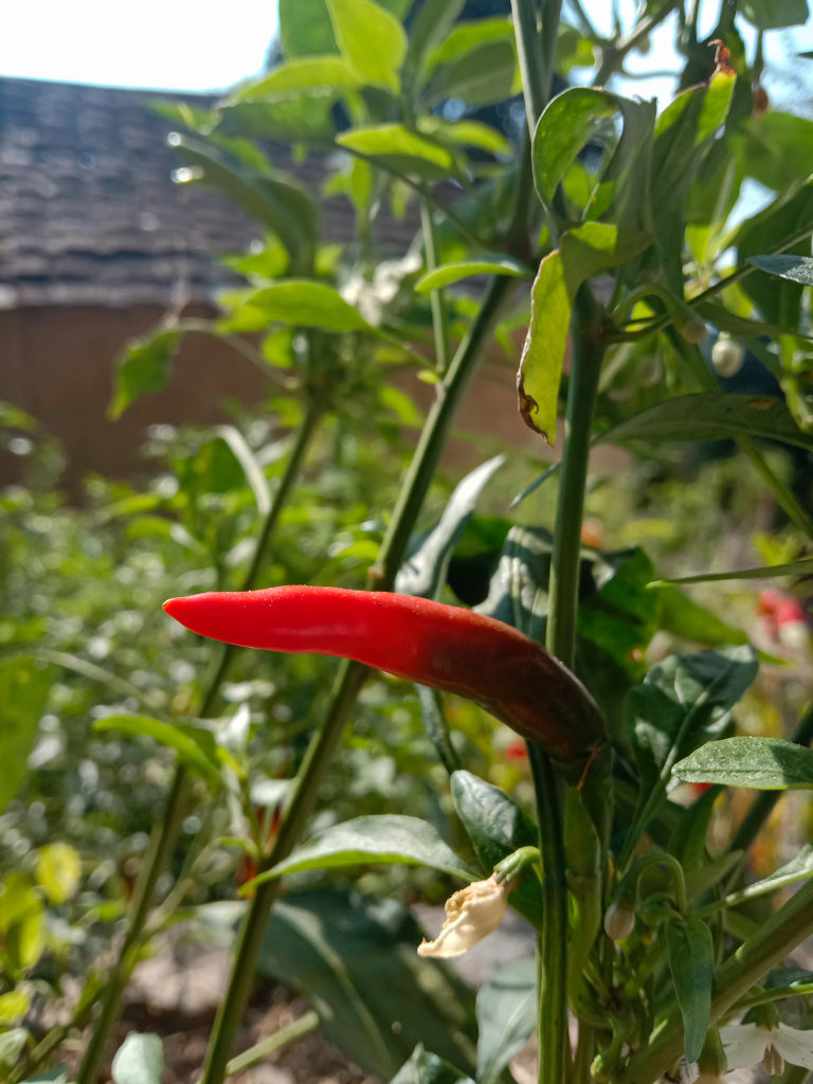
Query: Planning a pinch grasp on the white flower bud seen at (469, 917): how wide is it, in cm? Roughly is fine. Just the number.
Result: 1
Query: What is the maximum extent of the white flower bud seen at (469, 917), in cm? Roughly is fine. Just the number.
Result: 2
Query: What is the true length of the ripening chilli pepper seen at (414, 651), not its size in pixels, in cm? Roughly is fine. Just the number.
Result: 8
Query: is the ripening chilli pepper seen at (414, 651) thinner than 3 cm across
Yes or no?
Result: Yes
